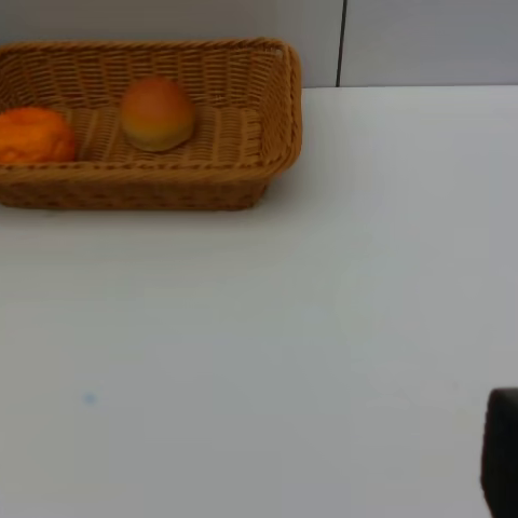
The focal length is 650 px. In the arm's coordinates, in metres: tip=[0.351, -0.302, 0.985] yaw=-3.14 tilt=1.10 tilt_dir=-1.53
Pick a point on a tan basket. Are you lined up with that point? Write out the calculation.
Tan basket: pixel (116, 188)
Going straight down, the gripper lands: below the picture
Gap right in the picture ~ -0.098 m
Gap up in the picture ~ 0.324 m
Picture right, in the arm's axes = (cos(yaw), sin(yaw)) = (cos(-3.14), sin(-3.14)) = (-1.000, -0.002)
Picture up, in the arm's axes = (-sin(yaw), cos(yaw)) = (0.002, -1.000)
Move = gap right * picture right + gap up * picture up = -0.098 * (-1.000, -0.002) + 0.324 * (0.002, -1.000) = (0.099, -0.324) m
Goal = tip + move = (0.351, -0.302) + (0.099, -0.324) = (0.450, -0.626) m
Distance to move = sqrt(0.099**2 + (-0.324)**2) = 0.339 m
Lined up (within 0.02 m)? 0.339 >= 0.02, so no
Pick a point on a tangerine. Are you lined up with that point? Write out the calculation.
Tangerine: pixel (29, 135)
Going straight down, the gripper lands: below the picture
Gap right in the picture ~ -0.164 m
Gap up in the picture ~ 0.359 m
Picture right, in the arm's axes = (cos(yaw), sin(yaw)) = (cos(-3.14), sin(-3.14)) = (-1.000, -0.002)
Picture up, in the arm's axes = (-sin(yaw), cos(yaw)) = (0.002, -1.000)
Move = gap right * picture right + gap up * picture up = -0.164 * (-1.000, -0.002) + 0.359 * (0.002, -1.000) = (0.165, -0.359) m
Goal = tip + move = (0.351, -0.302) + (0.165, -0.359) = (0.516, -0.661) m
Distance to move = sqrt(0.165**2 + (-0.359)**2) = 0.395 m
Lined up (within 0.02 m)? 0.395 >= 0.02, so no
